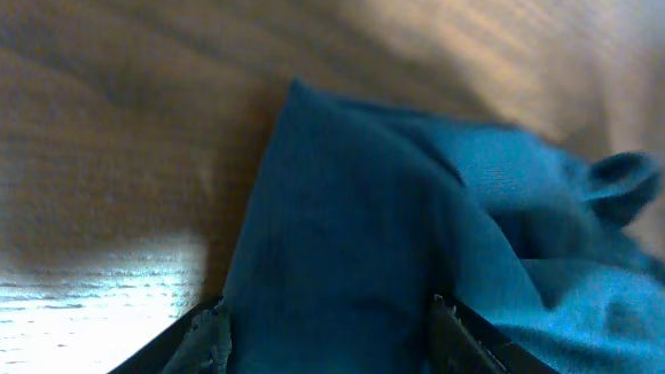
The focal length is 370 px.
> What distance separates the surface at [33, 369] from the camera in millimeters? Use a full sentence.
The scene depth at the surface at [33, 369] is 102mm.
> Can you tell how far the surface at [210, 345] is from the camera in millimeters? Use a full sentence.
Measured from the camera, the surface at [210, 345] is 83mm away.
> From where the camera stands, is the surface at [95, 174] or the surface at [312, 102] closer? Use a full sentence.
Between the surface at [95, 174] and the surface at [312, 102], the one that comes first in depth is the surface at [95, 174].
